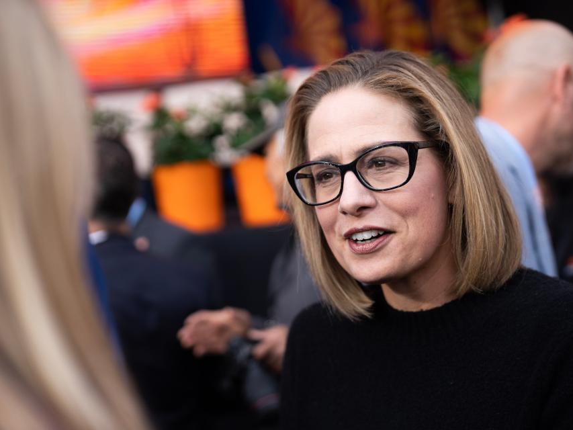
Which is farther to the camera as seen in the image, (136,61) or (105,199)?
(136,61)

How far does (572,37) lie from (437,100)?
51.6 inches

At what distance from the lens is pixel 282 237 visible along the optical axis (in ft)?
12.7

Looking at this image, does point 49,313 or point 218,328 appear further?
point 218,328

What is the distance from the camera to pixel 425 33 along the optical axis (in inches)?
225

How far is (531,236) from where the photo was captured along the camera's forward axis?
2162 millimetres

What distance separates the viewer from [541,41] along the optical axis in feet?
8.11

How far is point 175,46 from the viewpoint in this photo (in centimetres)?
520

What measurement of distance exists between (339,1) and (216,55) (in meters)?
1.11

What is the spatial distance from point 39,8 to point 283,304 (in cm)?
175

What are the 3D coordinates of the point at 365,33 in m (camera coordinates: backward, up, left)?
(-5.65, 1.41, -0.62)

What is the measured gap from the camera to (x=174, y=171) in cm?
403

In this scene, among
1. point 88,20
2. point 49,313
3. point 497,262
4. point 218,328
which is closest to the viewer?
point 49,313

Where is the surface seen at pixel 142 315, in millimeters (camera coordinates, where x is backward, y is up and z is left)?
(-2579, -358, 512)

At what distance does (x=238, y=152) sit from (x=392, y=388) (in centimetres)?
253

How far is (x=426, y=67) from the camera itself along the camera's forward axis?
160cm

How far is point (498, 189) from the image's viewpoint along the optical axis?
5.15 feet

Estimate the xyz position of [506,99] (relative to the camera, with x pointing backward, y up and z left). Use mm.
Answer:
(-2483, 393, -749)

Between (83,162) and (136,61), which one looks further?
(136,61)

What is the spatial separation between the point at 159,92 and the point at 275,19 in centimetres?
105

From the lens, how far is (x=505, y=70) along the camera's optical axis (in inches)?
99.4

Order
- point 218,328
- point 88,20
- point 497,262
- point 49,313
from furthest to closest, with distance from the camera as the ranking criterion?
point 88,20 → point 218,328 → point 497,262 → point 49,313

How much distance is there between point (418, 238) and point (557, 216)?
220cm
